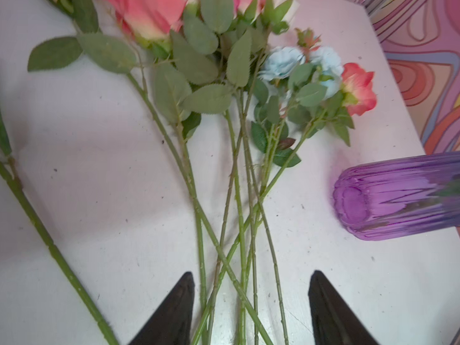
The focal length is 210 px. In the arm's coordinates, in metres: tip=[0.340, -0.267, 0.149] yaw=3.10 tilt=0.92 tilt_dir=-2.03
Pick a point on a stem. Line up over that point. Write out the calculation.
Stem: at (12, 179)
Going straight down, the gripper lands at: (183, 266)
Gap right in the image: about -0.136 m
Gap up in the image: about 0.061 m
Image right, in the arm's axes = (cos(yaw), sin(yaw)) = (cos(3.10), sin(3.10)) = (-0.999, 0.042)
Image up, in the arm's axes = (-sin(yaw), cos(yaw)) = (-0.042, -0.999)
Move = gap right * image right + gap up * image up = -0.136 * (-0.999, 0.042) + 0.061 * (-0.042, -0.999) = (0.133, -0.067) m
Goal = tip + move = (0.340, -0.267) + (0.133, -0.067) = (0.473, -0.334) m
Distance to move = sqrt(0.133^2 + (-0.067)^2) = 0.149 m
Lined up before the move (within 0.02 m)? 0.149 >= 0.02, so no
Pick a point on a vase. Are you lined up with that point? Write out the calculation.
Vase: at (396, 198)
Going straight down, the gripper lands at: (183, 266)
Gap right in the image: about 0.222 m
Gap up in the image: about 0.067 m
Image right, in the arm's axes = (cos(yaw), sin(yaw)) = (cos(3.10), sin(3.10)) = (-0.999, 0.042)
Image up, in the arm's axes = (-sin(yaw), cos(yaw)) = (-0.042, -0.999)
Move = gap right * image right + gap up * image up = 0.222 * (-0.999, 0.042) + 0.067 * (-0.042, -0.999) = (-0.225, -0.058) m
Goal = tip + move = (0.340, -0.267) + (-0.225, -0.058) = (0.115, -0.325) m
Distance to move = sqrt((-0.225)^2 + (-0.058)^2) = 0.232 m
Lined up (within 0.02 m)? 0.232 >= 0.02, so no
